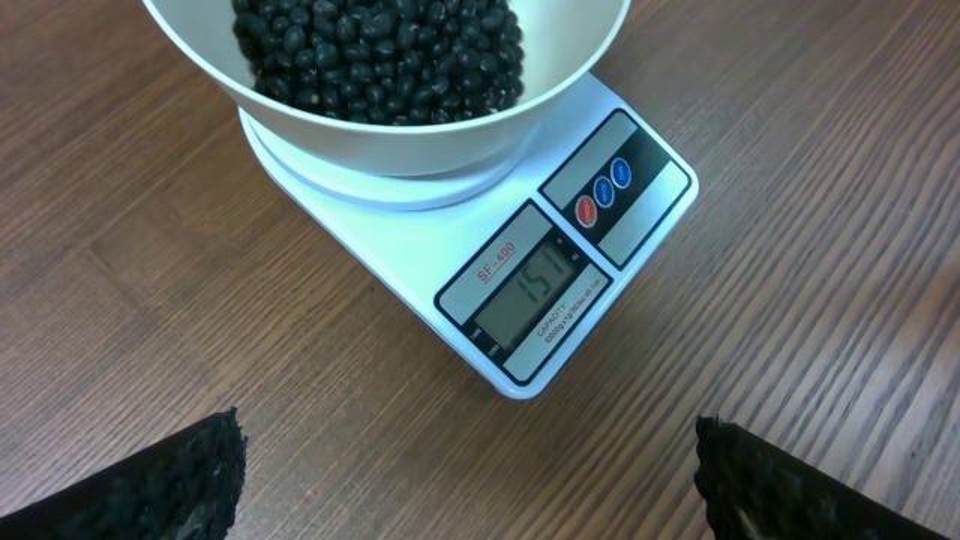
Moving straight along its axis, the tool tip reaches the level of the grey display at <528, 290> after 4.9 in.
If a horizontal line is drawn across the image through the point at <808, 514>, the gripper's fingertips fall above it.
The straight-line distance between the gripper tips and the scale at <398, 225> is 5.4 in.
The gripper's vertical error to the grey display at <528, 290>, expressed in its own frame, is 1.3 in down.
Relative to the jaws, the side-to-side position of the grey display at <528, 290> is 0.9 in to the right.
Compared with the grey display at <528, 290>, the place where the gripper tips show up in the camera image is lower.
